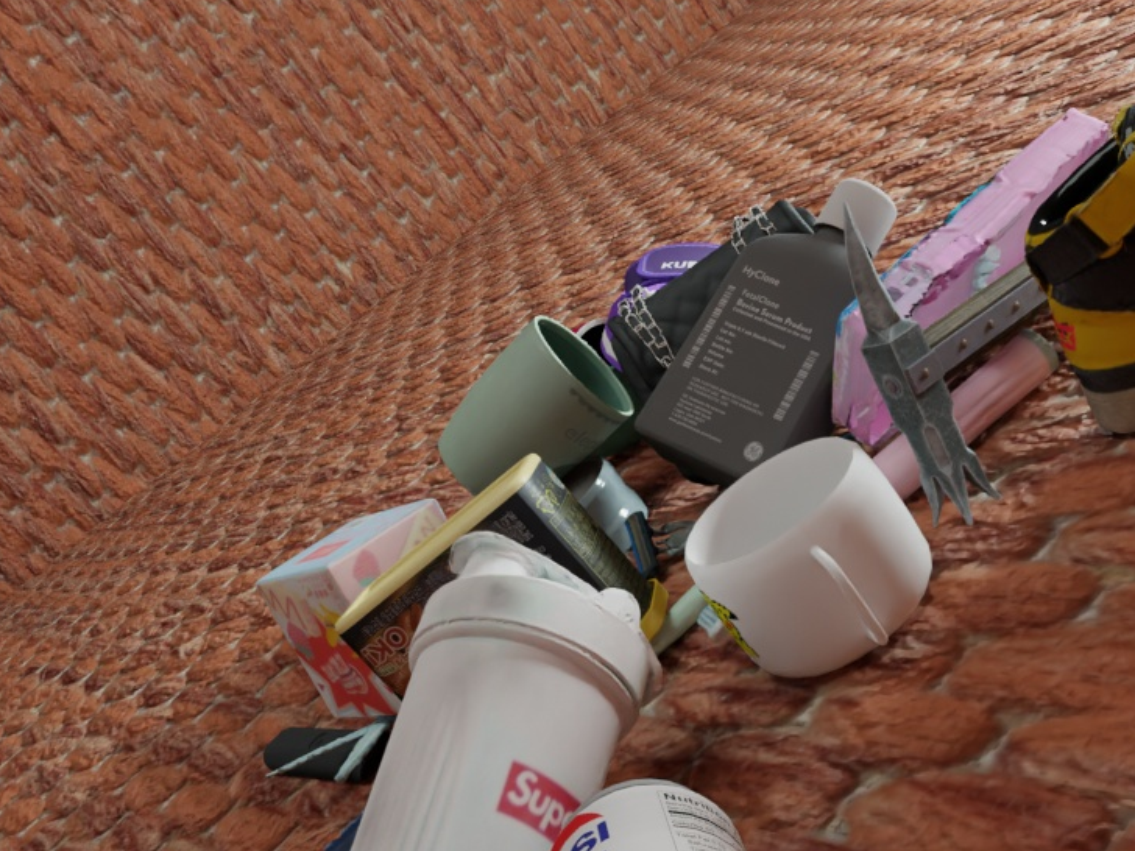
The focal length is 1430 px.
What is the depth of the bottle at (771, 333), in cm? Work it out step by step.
Endpoints: (632, 384), (892, 200)
True size ≈ 16.6 cm
Size in pixels = √((892 − 632)² + (384 − 200)²) = 319 px
Depth = focal length × true size / size in pixels = 1430 × 16.6 / 319 = 74.4 cm
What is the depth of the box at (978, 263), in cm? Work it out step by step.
Endpoints: (1077, 109), (835, 425)
True size ≈ 20.9 cm
Size in pixels = √((1077 − 835)² + (425 − 109)²) = 398 px
Depth = focal length × true size / size in pixels = 1430 × 20.9 / 398 = 75.1 cm
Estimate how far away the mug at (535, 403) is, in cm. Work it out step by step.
Endpoints: (594, 350), (469, 492)
True size ≈ 12.0 cm
Size in pixels = √((594 − 469)² + (492 − 350)²) = 189 px
Depth = focal length × true size / size in pixels = 1430 × 12.0 / 189 = 90.8 cm
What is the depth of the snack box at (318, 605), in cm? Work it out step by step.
Endpoints: (367, 514), (367, 719)
True size ≈ 11.5 cm
Size in pixels = 719 − 514 = 205 px
Depth = focal length × true size / size in pixels = 1430 × 11.5 / 205 = 80.2 cm
